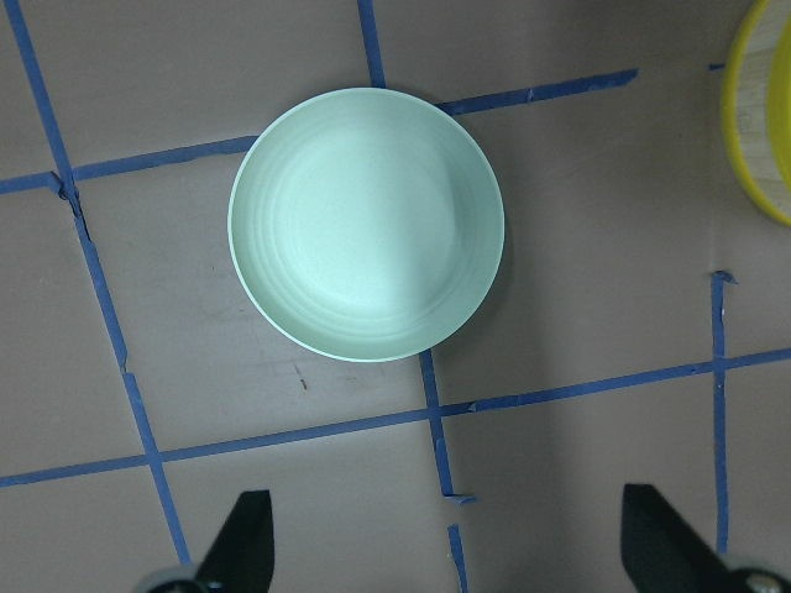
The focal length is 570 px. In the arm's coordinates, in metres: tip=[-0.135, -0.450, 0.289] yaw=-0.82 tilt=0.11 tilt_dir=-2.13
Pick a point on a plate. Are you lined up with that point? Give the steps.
Plate: pixel (366, 225)
Going straight down, the gripper lands at: (405, 289)
Gap right in the image: about -0.029 m
Gap up in the image: about 0.050 m
Image right, in the arm's axes = (cos(yaw), sin(yaw)) = (cos(-0.82), sin(-0.82)) = (0.682, -0.731)
Image up, in the arm's axes = (-sin(yaw), cos(yaw)) = (0.731, 0.682)
Move = gap right * image right + gap up * image up = -0.029 * (0.682, -0.731) + 0.050 * (0.731, 0.682) = (0.017, 0.055) m
New position = tip + move = (-0.135, -0.450) + (0.017, 0.055) = (-0.118, -0.395) m
Distance to move = sqrt(0.017^2 + 0.055^2) = 0.058 m
Lined up (within 0.02 m)? 0.058 >= 0.02, so no
